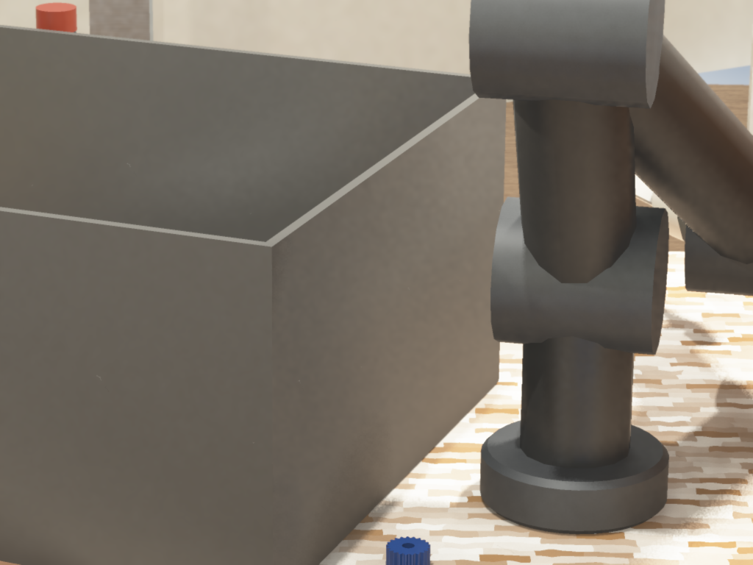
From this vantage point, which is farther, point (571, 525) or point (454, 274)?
point (454, 274)

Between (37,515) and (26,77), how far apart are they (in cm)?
47.3

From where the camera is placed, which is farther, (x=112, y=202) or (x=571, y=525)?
(x=112, y=202)

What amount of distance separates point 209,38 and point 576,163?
4.105 metres

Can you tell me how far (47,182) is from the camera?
196.0 centimetres

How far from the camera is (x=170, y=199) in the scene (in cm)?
192.6

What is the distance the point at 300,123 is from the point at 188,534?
0.427 metres

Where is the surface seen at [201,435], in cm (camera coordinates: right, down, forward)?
(-9.9, 8.7, 150.9)

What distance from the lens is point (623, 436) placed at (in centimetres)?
165.5

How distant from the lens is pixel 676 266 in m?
2.130

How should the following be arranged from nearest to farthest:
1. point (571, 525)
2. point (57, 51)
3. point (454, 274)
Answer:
1. point (571, 525)
2. point (454, 274)
3. point (57, 51)

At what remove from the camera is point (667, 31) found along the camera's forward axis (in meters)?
6.214

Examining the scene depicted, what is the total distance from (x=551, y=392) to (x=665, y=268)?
10.9 cm

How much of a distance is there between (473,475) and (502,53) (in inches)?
14.17

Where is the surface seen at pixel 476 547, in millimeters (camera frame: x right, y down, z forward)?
(61, 161, 1617)

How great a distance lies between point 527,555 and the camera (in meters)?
1.607

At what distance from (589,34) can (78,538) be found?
42.3cm

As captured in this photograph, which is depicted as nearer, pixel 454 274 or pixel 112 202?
pixel 454 274

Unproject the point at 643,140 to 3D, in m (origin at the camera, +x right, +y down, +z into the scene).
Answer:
(0.157, -0.084, 1.562)

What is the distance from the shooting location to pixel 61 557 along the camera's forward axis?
1.570m

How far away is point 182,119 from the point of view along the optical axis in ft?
6.242

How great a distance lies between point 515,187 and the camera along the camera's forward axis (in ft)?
17.723

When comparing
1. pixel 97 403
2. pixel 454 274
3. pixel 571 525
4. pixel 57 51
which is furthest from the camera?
pixel 57 51
